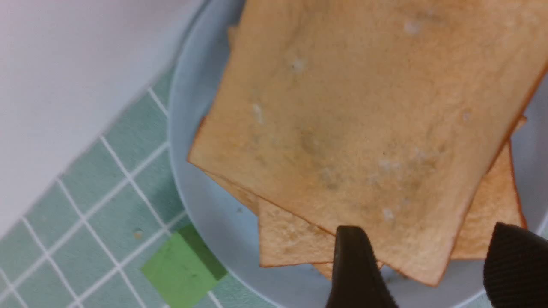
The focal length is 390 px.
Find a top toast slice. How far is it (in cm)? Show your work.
Location: (363, 120)
Edge pixels: (240, 22), (498, 150)
Size in pixels = √((498 - 240)² + (150 - 22)²) = 288 px
Real size ≈ 10.4 cm
Distance = focal length × real size / size in pixels = 390 × 10.4 / 288 = 14.1 cm
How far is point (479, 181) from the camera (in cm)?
13.6
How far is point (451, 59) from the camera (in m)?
0.13
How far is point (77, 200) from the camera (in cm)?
26.9
